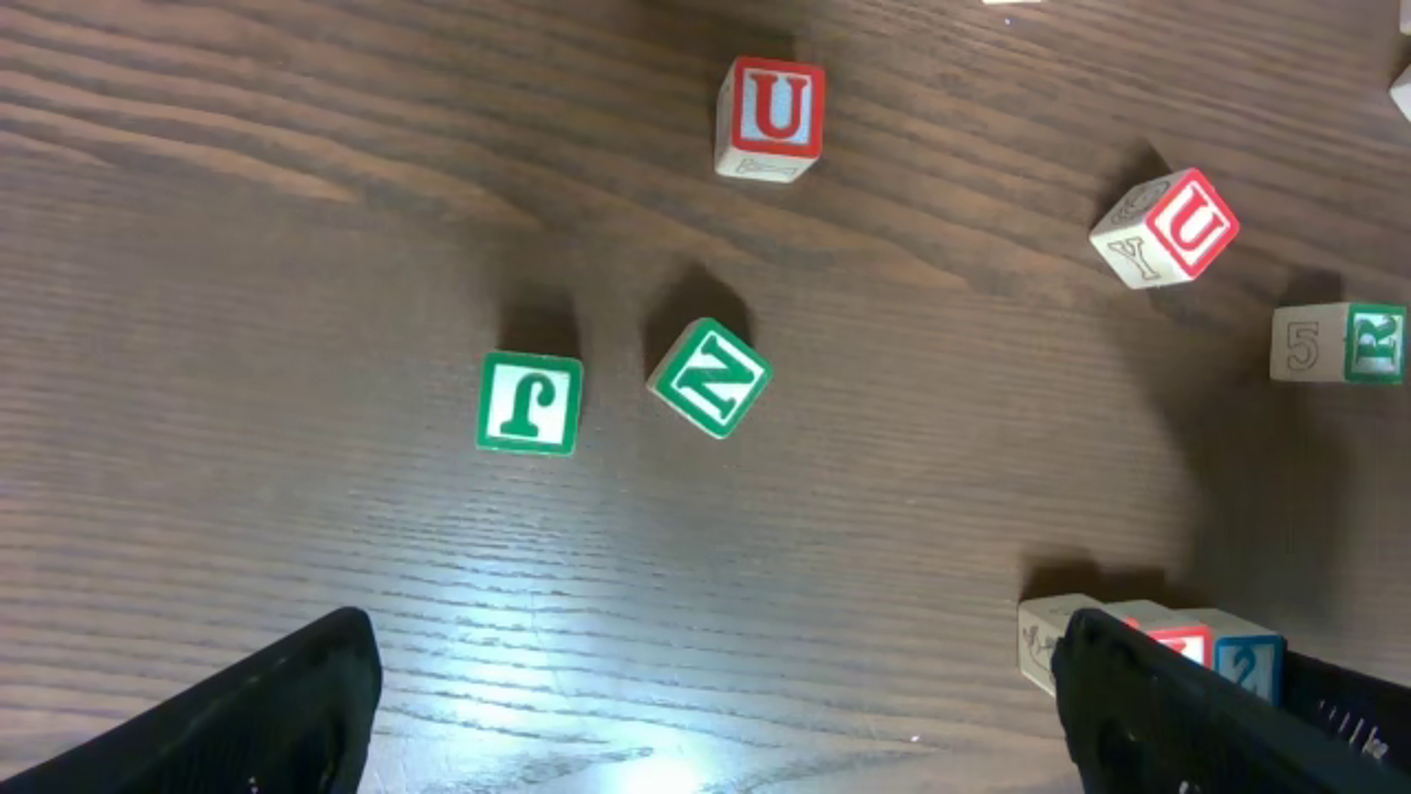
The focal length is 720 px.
A grasp on the cube at (x=532, y=384) requires a jaw opening of about 0.029 metres.
The distance between the lens and the block at (x=1169, y=228) is 0.254 metres.
